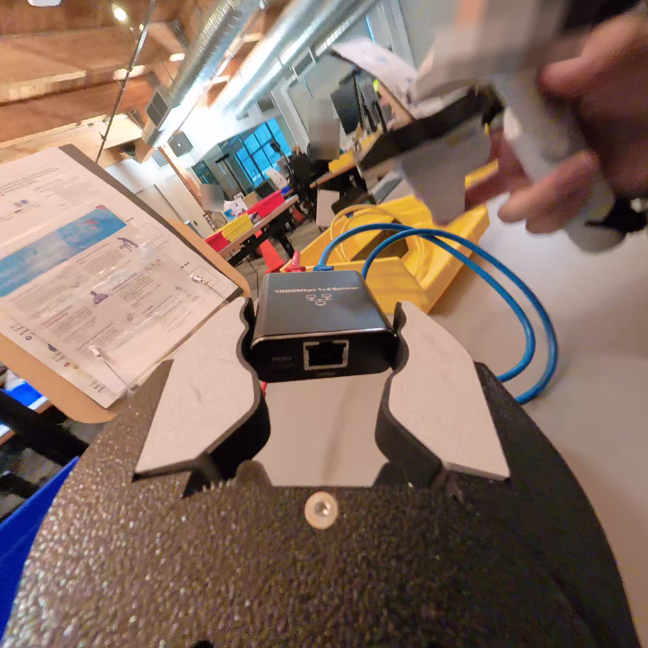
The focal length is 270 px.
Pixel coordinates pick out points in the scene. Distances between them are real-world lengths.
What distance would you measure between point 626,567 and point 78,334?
1.975ft

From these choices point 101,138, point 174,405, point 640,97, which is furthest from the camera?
point 101,138

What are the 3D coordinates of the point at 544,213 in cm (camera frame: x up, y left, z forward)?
(6.4, -12.7, 15.6)

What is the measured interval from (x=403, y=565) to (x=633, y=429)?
0.241 meters

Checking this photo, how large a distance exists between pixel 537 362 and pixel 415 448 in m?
0.251

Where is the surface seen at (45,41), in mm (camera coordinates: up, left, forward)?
(3233, 3183, 3109)

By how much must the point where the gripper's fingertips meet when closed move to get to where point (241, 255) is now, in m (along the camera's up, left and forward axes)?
(0.510, 0.630, 1.927)

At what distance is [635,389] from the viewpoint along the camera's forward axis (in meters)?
0.197

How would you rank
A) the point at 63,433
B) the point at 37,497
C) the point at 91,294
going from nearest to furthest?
1. the point at 37,497
2. the point at 91,294
3. the point at 63,433

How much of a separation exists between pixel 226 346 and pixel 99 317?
1.517ft

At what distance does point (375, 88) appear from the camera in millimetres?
2248

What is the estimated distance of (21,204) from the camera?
1.474ft

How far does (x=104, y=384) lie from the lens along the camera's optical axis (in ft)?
1.307

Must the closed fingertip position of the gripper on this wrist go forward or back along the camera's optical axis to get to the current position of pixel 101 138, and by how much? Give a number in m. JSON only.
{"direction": "forward", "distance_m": 4.854}

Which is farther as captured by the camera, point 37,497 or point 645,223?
point 37,497

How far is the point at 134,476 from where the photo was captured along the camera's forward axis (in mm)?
58

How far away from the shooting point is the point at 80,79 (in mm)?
3907

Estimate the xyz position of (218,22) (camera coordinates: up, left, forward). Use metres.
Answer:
(3.609, 1.262, 3.254)

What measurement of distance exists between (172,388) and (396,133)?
0.164 m

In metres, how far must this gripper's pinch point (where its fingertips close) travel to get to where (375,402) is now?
0.196

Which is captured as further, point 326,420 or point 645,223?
point 326,420

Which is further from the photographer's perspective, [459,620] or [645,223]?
[645,223]

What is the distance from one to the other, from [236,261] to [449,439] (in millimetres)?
2152

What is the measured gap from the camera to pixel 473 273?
39.3cm

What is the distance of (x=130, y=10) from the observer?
338.4 centimetres

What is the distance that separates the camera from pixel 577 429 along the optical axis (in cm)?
19.6

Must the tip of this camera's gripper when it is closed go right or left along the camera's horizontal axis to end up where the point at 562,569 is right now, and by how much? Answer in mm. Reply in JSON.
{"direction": "right", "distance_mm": 40}
